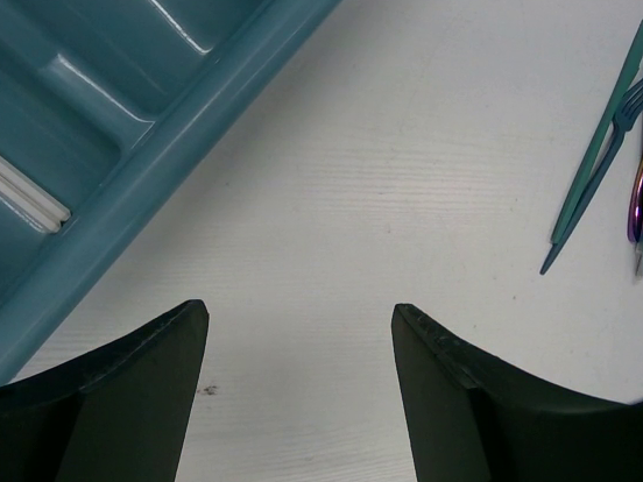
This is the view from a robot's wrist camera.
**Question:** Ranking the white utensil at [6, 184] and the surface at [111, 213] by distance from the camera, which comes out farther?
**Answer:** The white utensil at [6, 184] is the more distant one.

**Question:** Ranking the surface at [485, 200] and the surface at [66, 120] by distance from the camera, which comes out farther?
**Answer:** The surface at [485, 200] is the more distant one.

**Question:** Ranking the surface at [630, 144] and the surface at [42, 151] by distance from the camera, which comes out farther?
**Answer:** The surface at [630, 144] is the more distant one.

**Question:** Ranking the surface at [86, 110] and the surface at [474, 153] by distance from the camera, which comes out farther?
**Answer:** The surface at [474, 153] is the more distant one.

